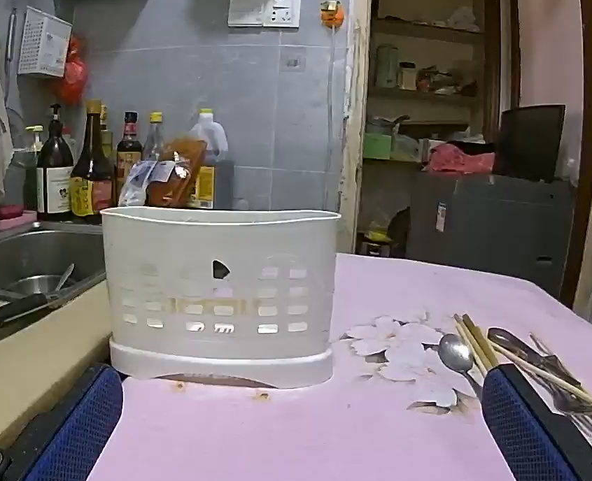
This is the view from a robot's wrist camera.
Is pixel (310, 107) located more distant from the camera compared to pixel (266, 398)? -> Yes
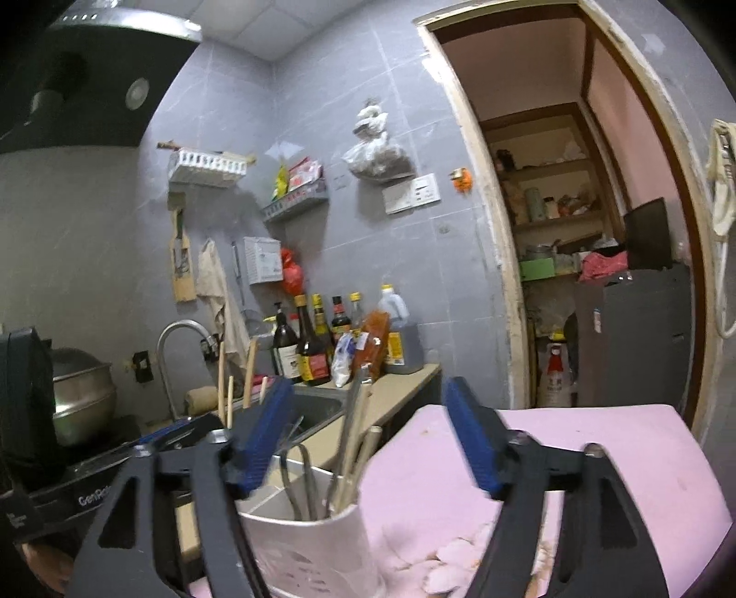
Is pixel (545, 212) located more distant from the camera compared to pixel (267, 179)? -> Yes
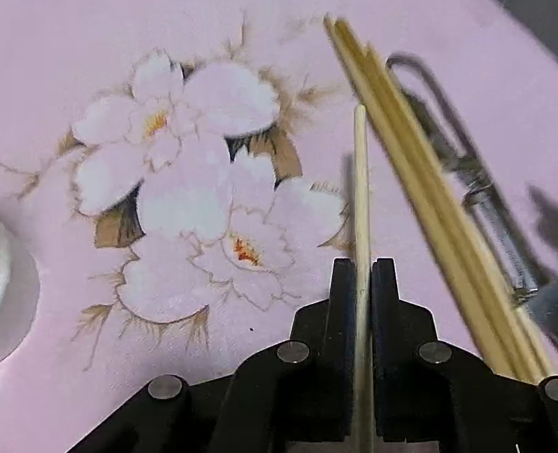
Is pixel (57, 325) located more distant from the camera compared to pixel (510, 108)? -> No
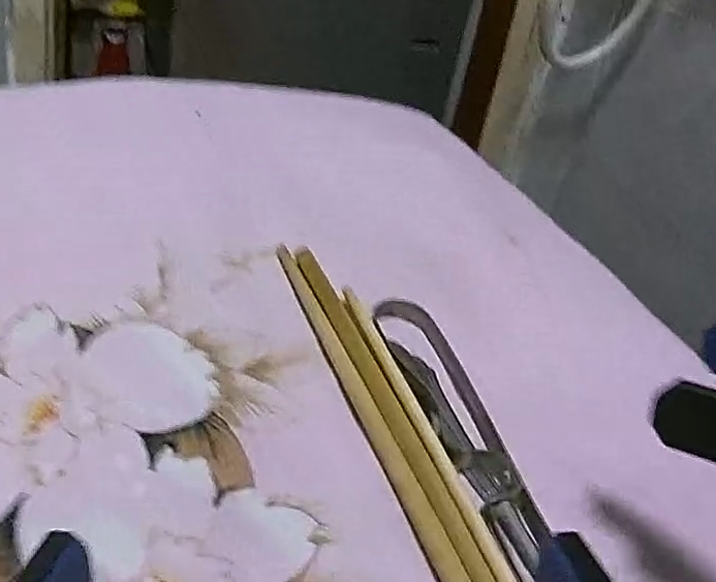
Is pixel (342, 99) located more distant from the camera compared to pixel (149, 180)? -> Yes
